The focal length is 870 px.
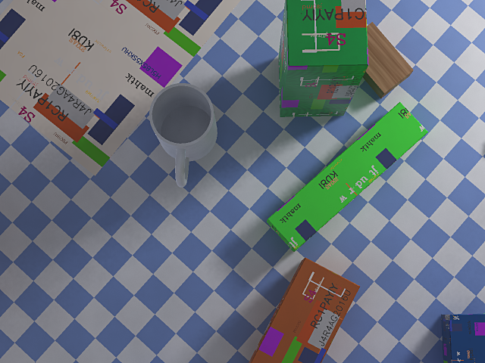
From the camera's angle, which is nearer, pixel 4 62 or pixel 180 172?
pixel 180 172

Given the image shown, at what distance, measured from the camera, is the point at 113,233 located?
3.225ft

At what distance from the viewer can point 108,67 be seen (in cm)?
101.0

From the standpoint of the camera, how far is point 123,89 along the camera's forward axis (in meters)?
1.006

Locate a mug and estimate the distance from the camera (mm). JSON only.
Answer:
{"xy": [183, 125], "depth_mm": 996}

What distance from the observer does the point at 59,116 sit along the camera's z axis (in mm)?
1002

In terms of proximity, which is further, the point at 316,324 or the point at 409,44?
the point at 409,44

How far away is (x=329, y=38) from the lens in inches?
31.12

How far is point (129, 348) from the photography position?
0.965 metres

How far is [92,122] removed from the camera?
100.1 cm

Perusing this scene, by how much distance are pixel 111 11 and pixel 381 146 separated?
352 mm

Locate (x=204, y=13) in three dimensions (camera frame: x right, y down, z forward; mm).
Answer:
(-45, -198, 1018)

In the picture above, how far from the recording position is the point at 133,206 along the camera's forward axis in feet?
3.238

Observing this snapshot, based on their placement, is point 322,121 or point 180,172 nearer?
point 180,172

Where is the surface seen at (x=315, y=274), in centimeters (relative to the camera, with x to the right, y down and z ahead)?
(7.6, 9.7, 90.8)

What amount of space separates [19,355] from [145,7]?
0.424 metres

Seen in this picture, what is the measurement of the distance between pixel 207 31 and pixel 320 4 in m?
0.248

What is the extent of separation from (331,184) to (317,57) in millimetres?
204
